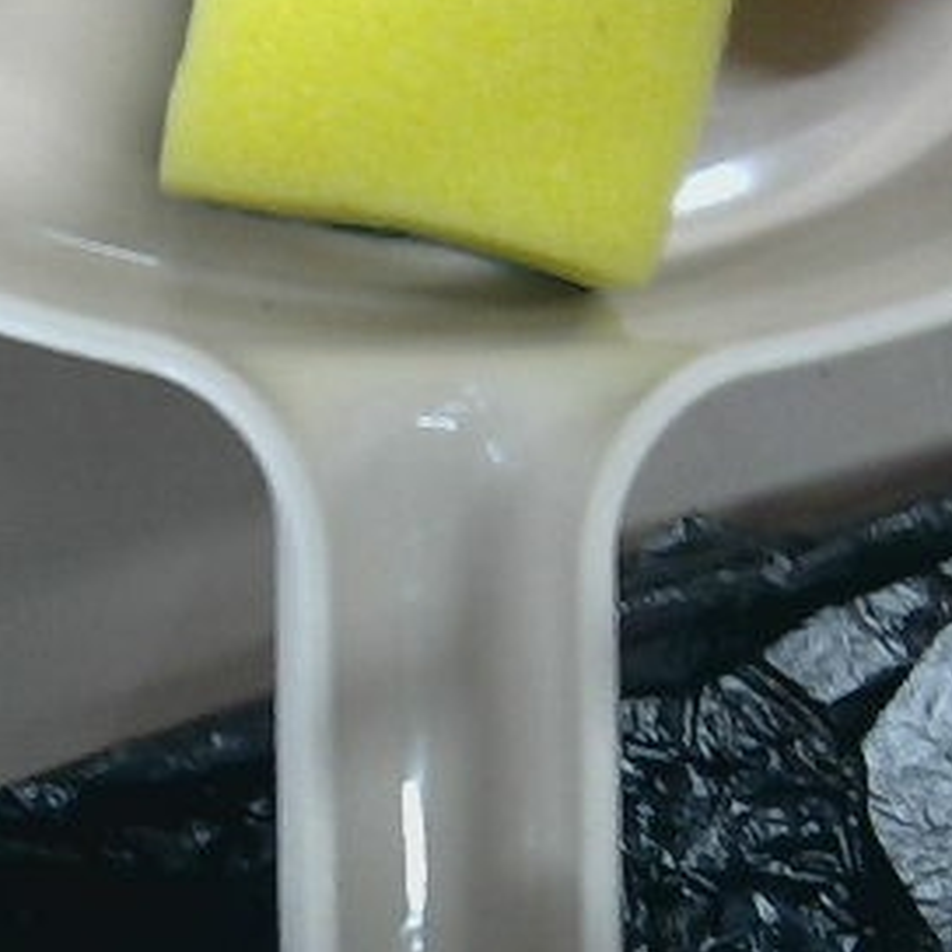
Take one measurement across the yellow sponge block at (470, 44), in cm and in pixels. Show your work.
Physical span: about 5.8 cm
Edge pixels: (195, 2), (710, 81)
Apparent span = sqrt((710 - 195)^2 + (81 - 2)^2) = 521 px
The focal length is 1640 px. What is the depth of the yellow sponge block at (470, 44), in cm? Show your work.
Distance = focal length * physical span / apparent span = 1640 * 5.8 / 521 = 18.3 cm
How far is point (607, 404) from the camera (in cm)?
15.4
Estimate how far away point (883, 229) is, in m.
0.192
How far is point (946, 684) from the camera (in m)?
0.363
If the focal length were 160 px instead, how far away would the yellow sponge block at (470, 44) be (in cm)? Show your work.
Distance = focal length * physical span / apparent span = 160 * 5.8 / 521 = 1.8 cm
